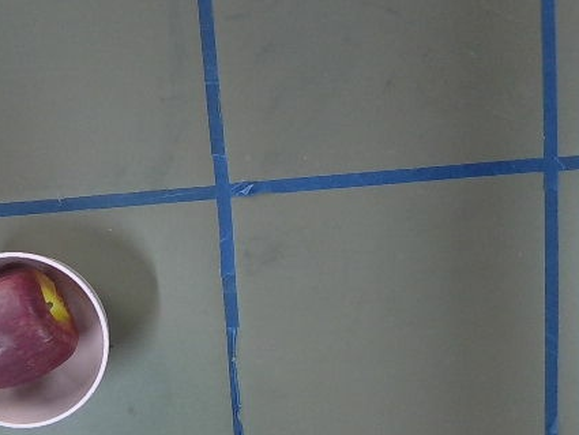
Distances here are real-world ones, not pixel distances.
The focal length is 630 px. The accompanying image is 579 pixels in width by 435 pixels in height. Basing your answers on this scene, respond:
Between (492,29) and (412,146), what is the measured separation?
0.095m

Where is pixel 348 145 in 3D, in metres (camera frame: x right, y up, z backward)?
(0.041, 0.051, -0.457)

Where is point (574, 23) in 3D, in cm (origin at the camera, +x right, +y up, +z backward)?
(19.5, 13.3, -46.2)

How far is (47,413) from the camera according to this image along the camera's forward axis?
0.412 m

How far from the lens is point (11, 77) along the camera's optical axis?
0.433 m

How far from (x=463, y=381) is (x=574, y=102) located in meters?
0.214

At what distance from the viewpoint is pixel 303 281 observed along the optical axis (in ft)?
1.521

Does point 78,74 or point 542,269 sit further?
point 542,269

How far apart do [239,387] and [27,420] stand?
0.152 m

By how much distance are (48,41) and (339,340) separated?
0.976 ft

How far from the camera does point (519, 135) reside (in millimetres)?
467

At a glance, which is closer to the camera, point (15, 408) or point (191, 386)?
point (15, 408)

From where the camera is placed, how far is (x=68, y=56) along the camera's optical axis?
17.13 inches

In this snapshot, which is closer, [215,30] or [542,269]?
[215,30]

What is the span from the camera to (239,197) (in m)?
0.454

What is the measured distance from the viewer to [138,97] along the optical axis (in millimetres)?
442

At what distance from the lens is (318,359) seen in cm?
47.0

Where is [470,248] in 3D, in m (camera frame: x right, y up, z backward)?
(0.131, -0.023, -0.472)

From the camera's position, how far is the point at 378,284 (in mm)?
468

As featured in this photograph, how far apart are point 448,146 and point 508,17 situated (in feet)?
0.313

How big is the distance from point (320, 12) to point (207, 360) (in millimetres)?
261
